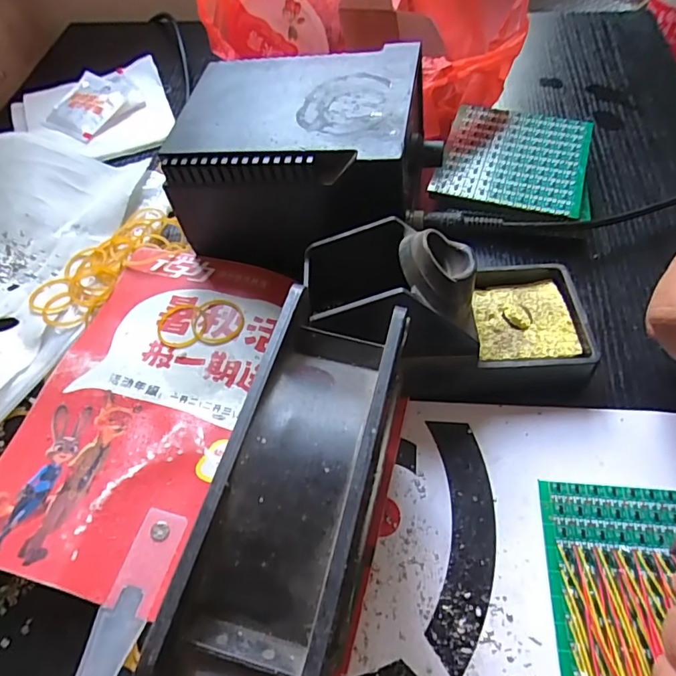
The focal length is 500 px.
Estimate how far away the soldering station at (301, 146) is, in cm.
31.5
